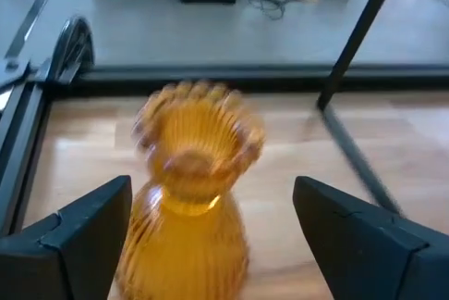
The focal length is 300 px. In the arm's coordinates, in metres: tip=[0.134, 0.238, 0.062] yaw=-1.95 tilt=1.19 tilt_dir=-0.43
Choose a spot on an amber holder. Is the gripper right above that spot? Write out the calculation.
Amber holder: at (189, 189)
Where the gripper would land: (215, 188)
Offset right in the picture ~ -0.012 m
Offset up in the picture ~ -0.016 m
Picture right, in the arm's axes = (cos(yaw), sin(yaw)) = (cos(-1.95), sin(-1.95)) = (-0.370, -0.929)
Picture up, in the arm's axes = (-sin(yaw), cos(yaw)) = (0.929, -0.370)
Move = offset right * picture right + offset up * picture up = -0.012 * (-0.370, -0.929) + (-0.016) * (0.929, -0.370) = (-0.010, 0.017) m
Target = tip + move = (0.134, 0.238) + (-0.010, 0.017) = (0.124, 0.255) m
Distance to move = sqrt((-0.010)**2 + 0.017**2) = 0.01972 m
Lined up (within 0.02 m)? 0.01972 < 0.02, so yes
